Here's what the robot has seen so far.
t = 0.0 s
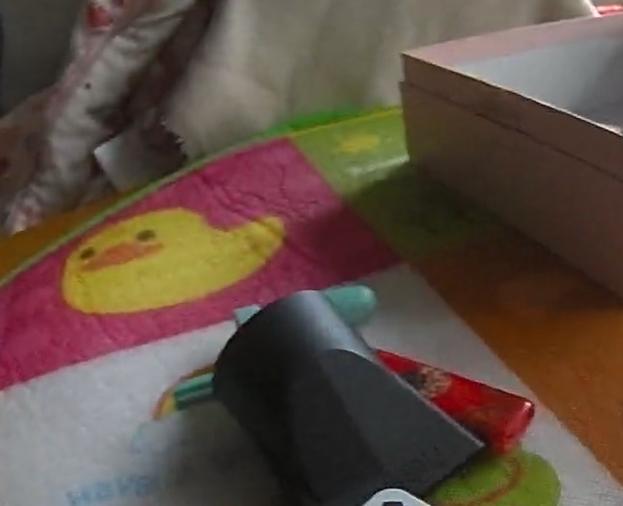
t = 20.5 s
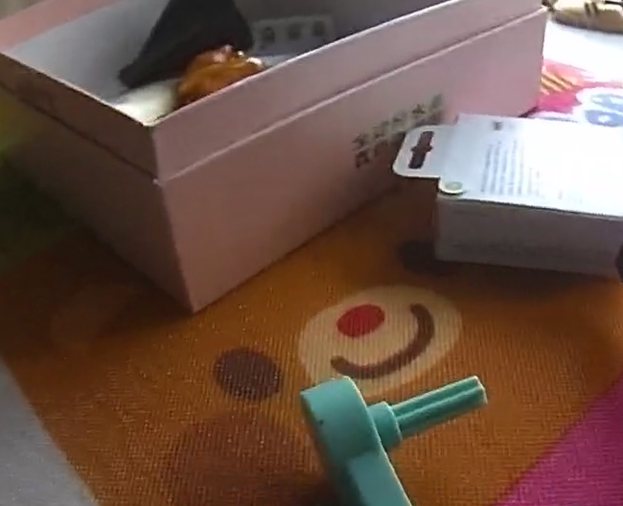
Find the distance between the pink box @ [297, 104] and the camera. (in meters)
0.226 metres
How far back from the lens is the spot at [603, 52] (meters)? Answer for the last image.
1.747 metres
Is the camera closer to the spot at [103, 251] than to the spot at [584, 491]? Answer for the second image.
Nope
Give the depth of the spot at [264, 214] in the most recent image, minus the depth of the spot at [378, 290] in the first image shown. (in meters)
-0.070 metres
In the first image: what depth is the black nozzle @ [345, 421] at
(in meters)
0.193 metres
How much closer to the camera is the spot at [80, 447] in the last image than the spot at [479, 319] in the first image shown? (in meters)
0.076 metres
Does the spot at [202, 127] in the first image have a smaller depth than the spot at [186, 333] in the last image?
Nope
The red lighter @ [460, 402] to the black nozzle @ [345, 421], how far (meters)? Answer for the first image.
0.044 metres
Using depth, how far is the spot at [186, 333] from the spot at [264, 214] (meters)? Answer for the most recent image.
0.045 metres
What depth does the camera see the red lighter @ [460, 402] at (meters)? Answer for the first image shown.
0.216 metres
